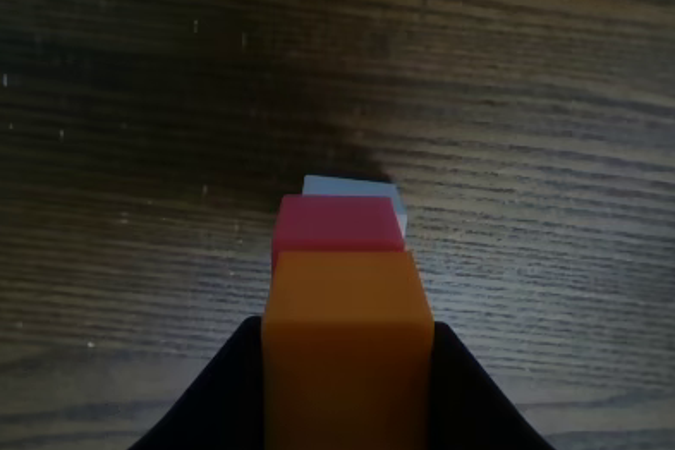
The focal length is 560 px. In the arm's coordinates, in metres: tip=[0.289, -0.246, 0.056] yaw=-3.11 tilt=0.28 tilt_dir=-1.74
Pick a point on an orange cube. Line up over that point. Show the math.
Orange cube: at (351, 354)
Spot straight below the gripper: (342, 355)
Gap right in the picture ≈ 0.000 m
Gap up in the picture ≈ 0.008 m
Picture right, in the arm's axes = (cos(yaw), sin(yaw)) = (cos(-3.11), sin(-3.11)) = (-1.000, -0.032)
Picture up, in the arm's axes = (-sin(yaw), cos(yaw)) = (0.032, -1.000)
Move = gap right × picture right + gap up × picture up = 0.000 × (-1.000, -0.032) + 0.008 × (0.032, -1.000) = (0.000, -0.008) m
New position = tip + move = (0.289, -0.246) + (0.000, -0.008) = (0.289, -0.254) m
Length of the move = √(0.000² + (-0.008)²) = 0.008 m
Already lined up (within 0.02 m)? 0.008 < 0.02, so yes
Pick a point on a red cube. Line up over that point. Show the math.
Red cube: at (339, 225)
Spot straight below the gripper: (342, 355)
Gap right in the picture ≈ 0.000 m
Gap up in the picture ≈ 0.017 m
Picture right, in the arm's axes = (cos(yaw), sin(yaw)) = (cos(-3.11), sin(-3.11)) = (-1.000, -0.032)
Picture up, in the arm's axes = (-sin(yaw), cos(yaw)) = (0.032, -1.000)
Move = gap right × picture right + gap up × picture up = 0.000 × (-1.000, -0.032) + 0.017 × (0.032, -1.000) = (0.001, -0.017) m
New position = tip + move = (0.289, -0.246) + (0.001, -0.017) = (0.290, -0.263) m
Length of the move = √(0.001² + (-0.017)²) = 0.017 m
Already lined up (within 0.02 m)? 0.017 < 0.02, so yes
